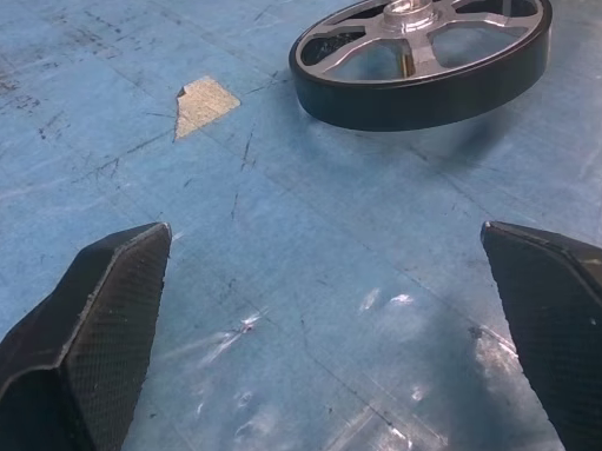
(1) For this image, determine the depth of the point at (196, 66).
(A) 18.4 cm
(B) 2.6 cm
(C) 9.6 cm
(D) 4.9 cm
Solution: A
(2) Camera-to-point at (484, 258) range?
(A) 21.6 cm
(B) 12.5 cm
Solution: B
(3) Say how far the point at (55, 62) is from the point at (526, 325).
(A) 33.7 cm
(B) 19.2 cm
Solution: B
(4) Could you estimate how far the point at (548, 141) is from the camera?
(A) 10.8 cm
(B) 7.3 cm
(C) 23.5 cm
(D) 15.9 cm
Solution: D
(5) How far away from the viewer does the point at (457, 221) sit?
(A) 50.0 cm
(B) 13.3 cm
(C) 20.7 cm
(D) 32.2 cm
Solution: B
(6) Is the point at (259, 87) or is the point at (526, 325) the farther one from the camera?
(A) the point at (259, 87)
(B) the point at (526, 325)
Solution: A
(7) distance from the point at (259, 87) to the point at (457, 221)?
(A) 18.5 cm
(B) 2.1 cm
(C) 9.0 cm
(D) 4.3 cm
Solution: C
